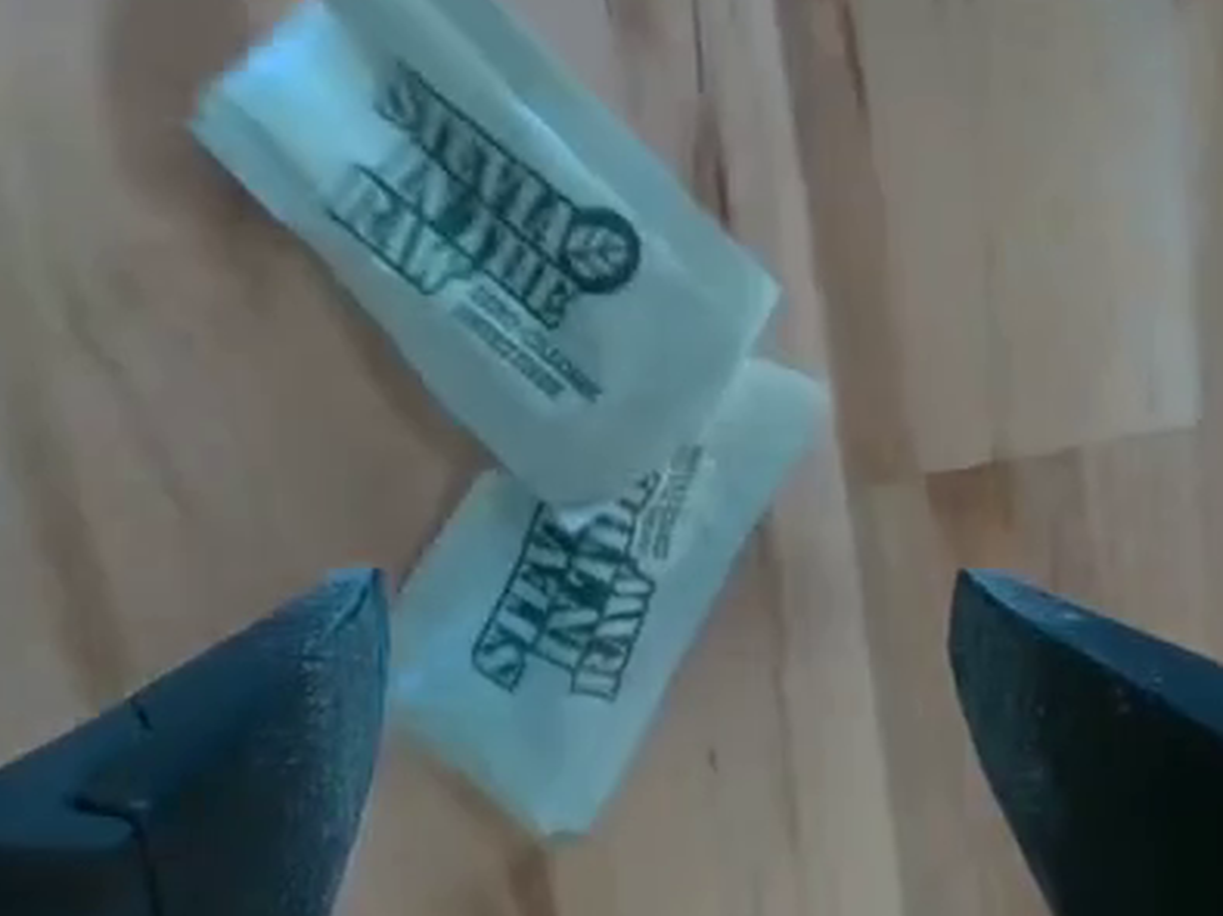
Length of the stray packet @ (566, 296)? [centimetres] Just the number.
6.5

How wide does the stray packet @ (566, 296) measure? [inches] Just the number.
1.4

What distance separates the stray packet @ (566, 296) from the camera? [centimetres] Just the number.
11.4

